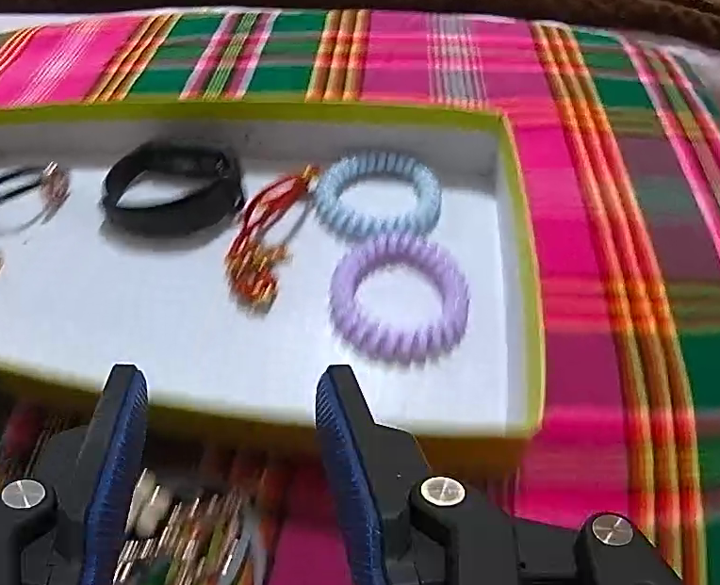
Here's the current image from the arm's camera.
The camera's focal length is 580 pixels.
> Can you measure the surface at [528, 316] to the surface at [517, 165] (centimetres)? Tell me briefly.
Looks like 6.7cm.
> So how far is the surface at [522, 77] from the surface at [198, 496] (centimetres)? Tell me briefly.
Roughly 28.2cm.
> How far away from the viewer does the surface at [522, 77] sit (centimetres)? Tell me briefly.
I'd say 31.8cm.
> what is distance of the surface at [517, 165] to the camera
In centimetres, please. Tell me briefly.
Its depth is about 21.9cm.
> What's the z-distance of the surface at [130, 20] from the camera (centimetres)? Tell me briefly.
Maybe 38.5cm.
